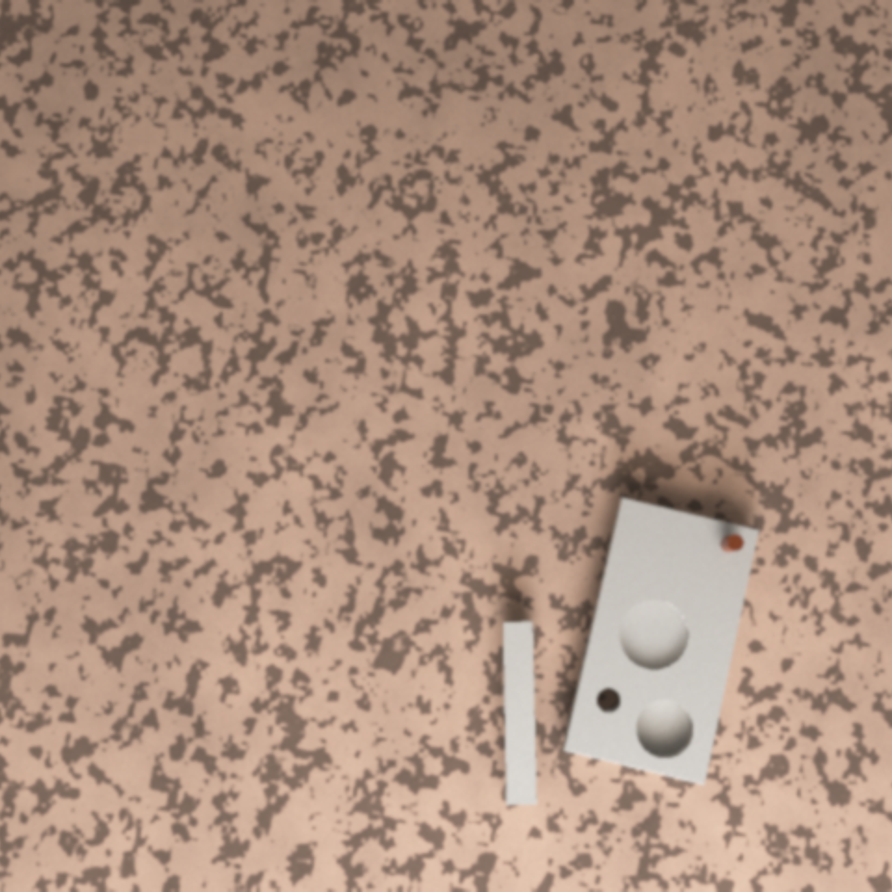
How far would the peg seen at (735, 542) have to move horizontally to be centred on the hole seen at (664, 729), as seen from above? About 3.6 in
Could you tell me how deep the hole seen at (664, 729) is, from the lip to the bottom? About 0.3 in
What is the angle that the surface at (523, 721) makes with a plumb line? About 90 degrees
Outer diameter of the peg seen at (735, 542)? About 0.3 in
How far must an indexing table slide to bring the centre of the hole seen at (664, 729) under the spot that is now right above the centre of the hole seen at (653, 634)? About 1.7 in
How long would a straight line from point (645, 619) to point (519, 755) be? About 3.4 in
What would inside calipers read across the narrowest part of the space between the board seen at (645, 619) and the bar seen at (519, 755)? About 0.5 in
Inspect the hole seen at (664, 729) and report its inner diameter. About 1.1 in
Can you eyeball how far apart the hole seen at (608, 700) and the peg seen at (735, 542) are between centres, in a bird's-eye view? About 3.6 in
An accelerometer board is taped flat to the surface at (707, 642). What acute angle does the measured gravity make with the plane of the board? About 90 degrees
